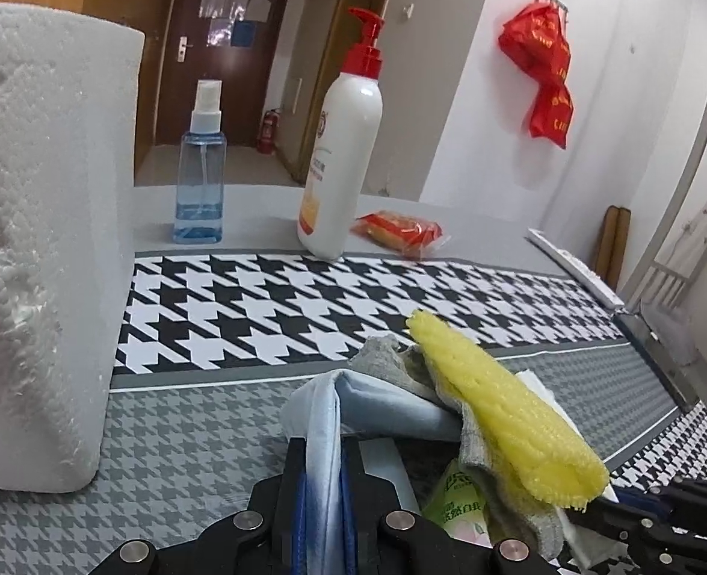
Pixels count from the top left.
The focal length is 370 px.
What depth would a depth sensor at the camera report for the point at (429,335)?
Approximately 0.155 m
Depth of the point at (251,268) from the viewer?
Approximately 0.263 m
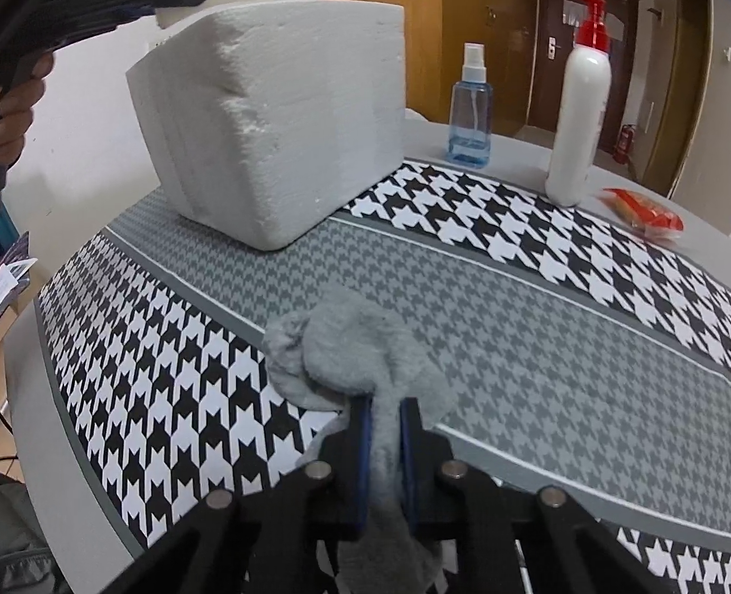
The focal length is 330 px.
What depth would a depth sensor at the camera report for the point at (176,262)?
Approximately 0.224 m
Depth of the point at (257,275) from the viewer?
Approximately 0.200 m
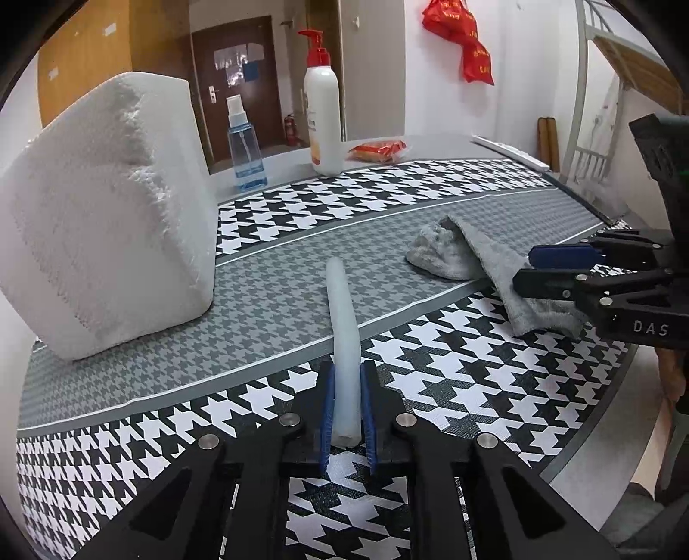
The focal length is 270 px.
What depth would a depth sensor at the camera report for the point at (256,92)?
Approximately 2.542 m
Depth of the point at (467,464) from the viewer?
Approximately 0.061 m
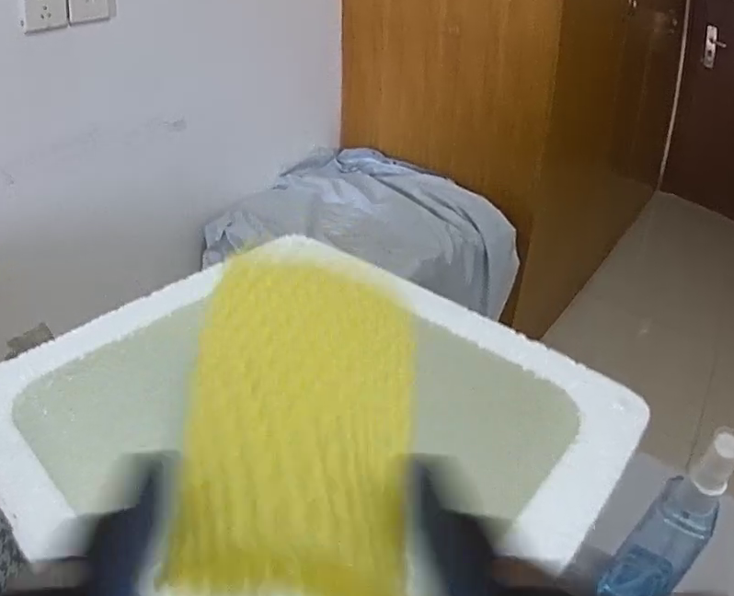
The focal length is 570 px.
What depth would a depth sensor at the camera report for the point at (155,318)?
Approximately 0.203 m
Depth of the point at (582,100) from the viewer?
Approximately 1.335 m
